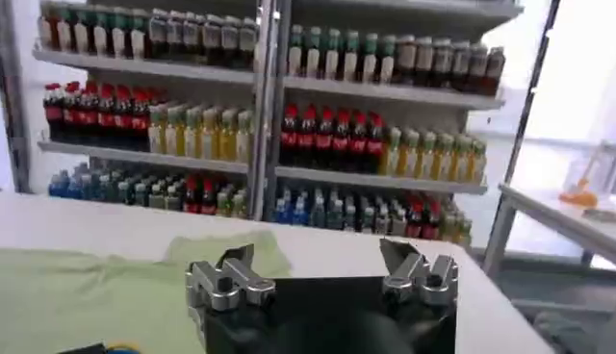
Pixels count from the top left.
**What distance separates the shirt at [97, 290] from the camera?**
381 millimetres

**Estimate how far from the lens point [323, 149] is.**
1327 millimetres

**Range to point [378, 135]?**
1311 millimetres

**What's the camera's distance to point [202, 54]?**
1285 millimetres

